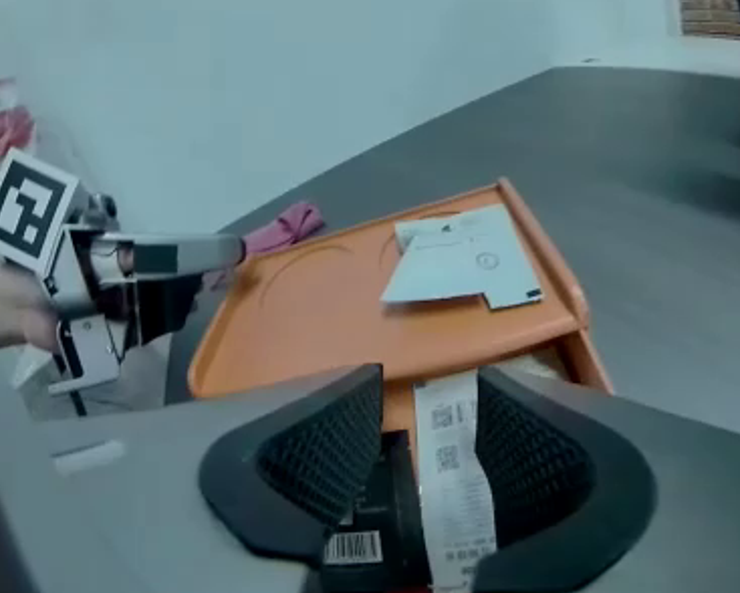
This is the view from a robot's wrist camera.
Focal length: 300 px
### How far does point x=581, y=247 lie from the point of view of this shot? (in inches) Digits only.
9.1

### Point x=581, y=247 and point x=601, y=79: distance? (in inches) Digits only.
25.1

### What is the depth value of point x=325, y=460? (in inches) Digits only.
3.6

### Estimate how far from the lens point x=178, y=85 is. (in inches) Digits only.
17.9

### Point x=299, y=236 is less than 40 inches from camera, true?
Yes

### How far is point x=601, y=79 from me, looking through this camera? (in inches) Digits only.
18.5

### How far off is point x=190, y=115 from whoever took this picture? (in inches) Digits only.
19.5

### Camera distance of point x=531, y=69? (in inches) Digits only.
25.4

